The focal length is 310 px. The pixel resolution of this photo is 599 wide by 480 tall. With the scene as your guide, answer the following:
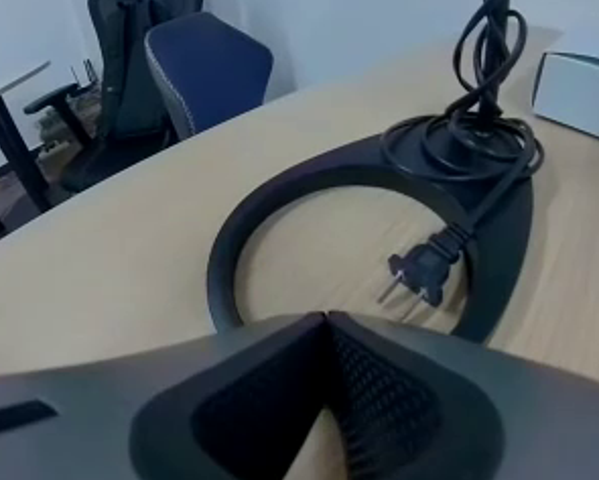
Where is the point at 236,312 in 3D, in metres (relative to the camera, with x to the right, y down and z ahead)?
(-0.029, 0.034, 0.145)

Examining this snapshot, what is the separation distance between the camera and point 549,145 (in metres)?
0.18

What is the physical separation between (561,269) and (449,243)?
0.06 metres

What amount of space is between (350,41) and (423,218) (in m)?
1.08

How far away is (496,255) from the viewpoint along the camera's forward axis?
126 mm

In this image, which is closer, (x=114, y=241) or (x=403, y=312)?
(x=403, y=312)

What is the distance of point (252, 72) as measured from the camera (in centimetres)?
78.7

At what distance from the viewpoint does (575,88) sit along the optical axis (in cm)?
16.6

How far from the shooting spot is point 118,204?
0.713 feet

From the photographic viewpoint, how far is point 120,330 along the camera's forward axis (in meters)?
0.15

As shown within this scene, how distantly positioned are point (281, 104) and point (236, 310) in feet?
0.74

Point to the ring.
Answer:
(242,243)

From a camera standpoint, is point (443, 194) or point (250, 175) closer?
point (443, 194)

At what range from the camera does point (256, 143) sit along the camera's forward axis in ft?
0.82

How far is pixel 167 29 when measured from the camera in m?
0.57

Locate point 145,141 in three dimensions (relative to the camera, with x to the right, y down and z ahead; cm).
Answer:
(-51.4, -30.1, 92.7)

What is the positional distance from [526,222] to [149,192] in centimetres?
24.9

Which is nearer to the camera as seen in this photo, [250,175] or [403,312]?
[403,312]
